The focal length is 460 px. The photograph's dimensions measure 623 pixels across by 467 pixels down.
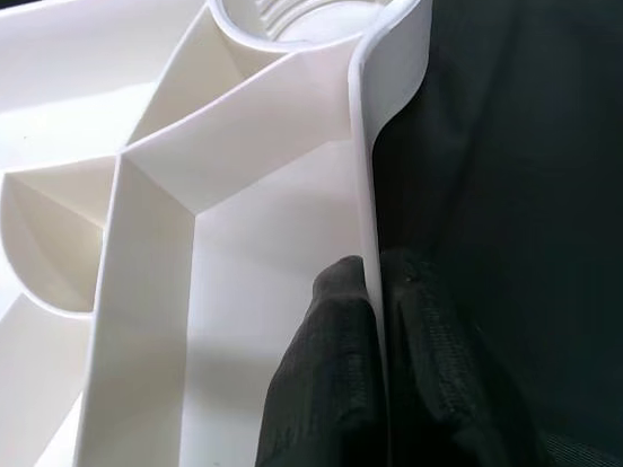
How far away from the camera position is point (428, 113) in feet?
0.399

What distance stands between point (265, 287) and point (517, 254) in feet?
0.193

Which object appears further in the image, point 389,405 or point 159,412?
point 159,412

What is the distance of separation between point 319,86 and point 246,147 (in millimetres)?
25

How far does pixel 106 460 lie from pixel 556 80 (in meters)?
0.136

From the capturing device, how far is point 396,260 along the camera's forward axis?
8.7cm

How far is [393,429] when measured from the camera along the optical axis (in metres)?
0.063

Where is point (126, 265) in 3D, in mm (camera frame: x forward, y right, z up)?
(110, -43, -8)

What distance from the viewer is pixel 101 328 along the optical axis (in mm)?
95

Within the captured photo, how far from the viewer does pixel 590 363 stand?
0.282 feet

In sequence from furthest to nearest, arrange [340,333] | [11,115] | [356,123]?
[11,115]
[356,123]
[340,333]

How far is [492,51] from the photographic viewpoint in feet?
0.406

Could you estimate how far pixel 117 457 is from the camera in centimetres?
9.3

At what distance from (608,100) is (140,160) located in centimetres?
11.9

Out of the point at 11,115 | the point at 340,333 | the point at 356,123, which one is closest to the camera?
the point at 340,333

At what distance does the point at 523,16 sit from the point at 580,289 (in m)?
0.080

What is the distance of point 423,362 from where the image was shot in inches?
2.34

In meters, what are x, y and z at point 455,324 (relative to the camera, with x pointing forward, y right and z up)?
(0.063, 0.020, -0.013)

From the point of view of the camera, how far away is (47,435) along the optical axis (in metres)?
0.126

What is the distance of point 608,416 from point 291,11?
12.6 centimetres

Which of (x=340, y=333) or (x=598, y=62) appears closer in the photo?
(x=340, y=333)

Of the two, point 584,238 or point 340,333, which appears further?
point 584,238

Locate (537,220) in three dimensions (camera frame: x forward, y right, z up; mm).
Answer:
(103, 52, 3)
